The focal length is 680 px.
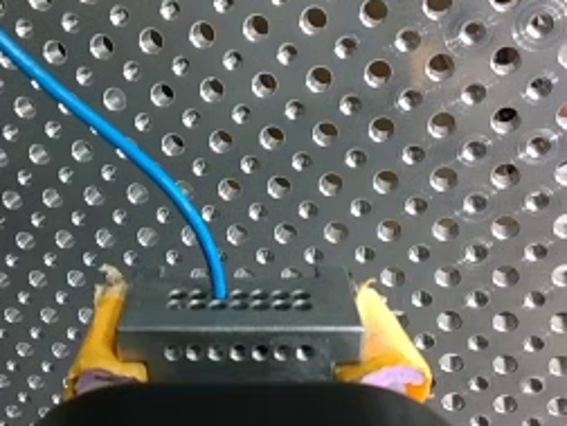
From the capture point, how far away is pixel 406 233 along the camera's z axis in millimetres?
259

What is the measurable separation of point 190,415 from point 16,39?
217 mm

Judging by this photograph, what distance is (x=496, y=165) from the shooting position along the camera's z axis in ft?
0.794

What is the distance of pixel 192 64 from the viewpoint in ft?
0.809

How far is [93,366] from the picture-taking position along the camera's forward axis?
0.110 meters

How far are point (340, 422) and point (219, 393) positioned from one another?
0.051ft

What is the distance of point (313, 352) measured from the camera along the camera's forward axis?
0.114 metres

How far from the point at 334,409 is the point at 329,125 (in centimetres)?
18.0

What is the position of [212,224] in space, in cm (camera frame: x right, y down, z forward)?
(-2.9, 0.5, 27.4)

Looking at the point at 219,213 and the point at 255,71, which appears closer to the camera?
the point at 255,71

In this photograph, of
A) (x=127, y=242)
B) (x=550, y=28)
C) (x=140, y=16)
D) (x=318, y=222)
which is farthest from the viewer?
(x=127, y=242)

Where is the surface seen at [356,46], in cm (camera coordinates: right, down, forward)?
(2.5, -5.7, 23.4)

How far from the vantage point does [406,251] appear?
0.263 metres

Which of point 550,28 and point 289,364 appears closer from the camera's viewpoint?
point 289,364

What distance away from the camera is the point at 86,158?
274mm

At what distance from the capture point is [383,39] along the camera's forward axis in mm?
230

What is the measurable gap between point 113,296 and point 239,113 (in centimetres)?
13.8

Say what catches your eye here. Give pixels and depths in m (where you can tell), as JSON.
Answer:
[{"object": "blue cable", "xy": [75, 102]}, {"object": "grey connector", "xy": [239, 339], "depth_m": 0.111}, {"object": "perforated table", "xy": [478, 156], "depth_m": 0.242}]
